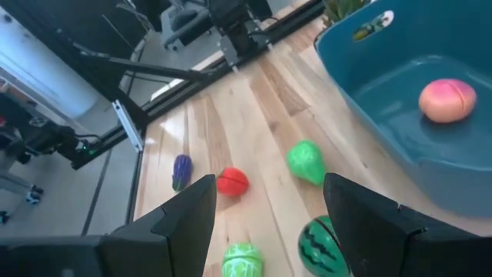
Q: What distance lies between the peach at <448, 95> and the tips of the gripper, in m? Round it.
A: 0.29 m.
Q: Please report the distance between the lens and the teal tupperware at <433, 46>. I need it in m. Round it.
A: 0.36 m.
Q: What two moves in the plane normal to the approach direction would put the TCP in line with the teal tupperware at <433, 46>, in m? Round it.
A: Right by 0.26 m and up by 0.06 m.
